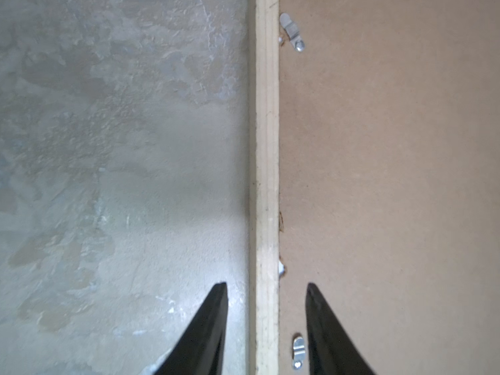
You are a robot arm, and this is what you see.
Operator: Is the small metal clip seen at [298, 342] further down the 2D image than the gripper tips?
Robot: Yes.
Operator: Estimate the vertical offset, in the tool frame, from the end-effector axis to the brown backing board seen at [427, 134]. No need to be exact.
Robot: 3 centimetres up.
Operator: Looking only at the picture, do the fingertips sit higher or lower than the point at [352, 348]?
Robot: Higher.
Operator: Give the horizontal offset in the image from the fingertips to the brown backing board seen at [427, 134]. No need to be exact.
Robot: 14 centimetres right.
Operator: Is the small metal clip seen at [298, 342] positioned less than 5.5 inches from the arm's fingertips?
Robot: Yes.
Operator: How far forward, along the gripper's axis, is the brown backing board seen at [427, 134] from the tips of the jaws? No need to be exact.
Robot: 11 centimetres.
